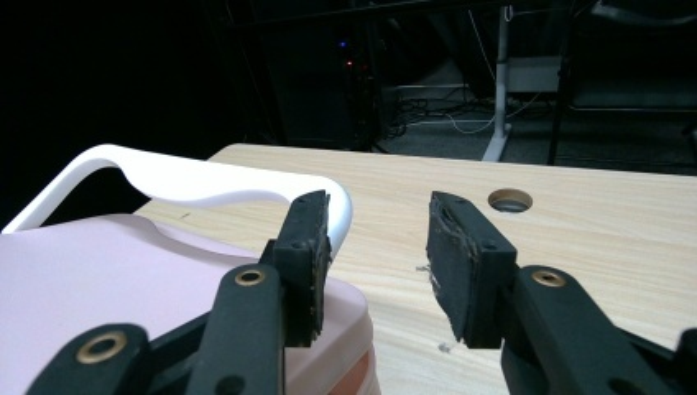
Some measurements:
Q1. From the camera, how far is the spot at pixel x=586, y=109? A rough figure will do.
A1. 103 centimeters

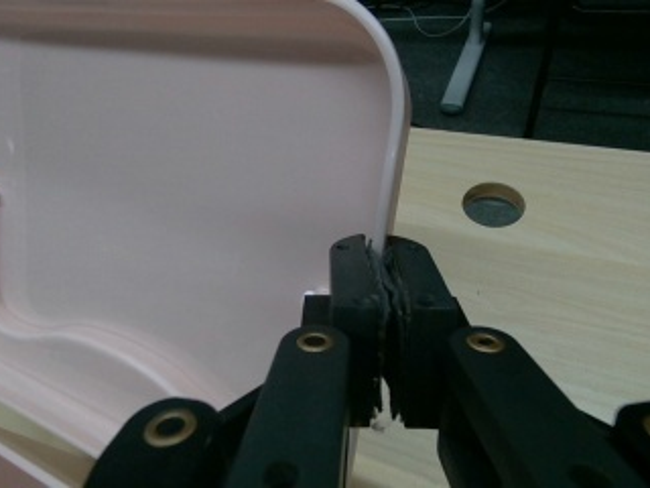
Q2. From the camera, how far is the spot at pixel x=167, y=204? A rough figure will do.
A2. 19 centimeters

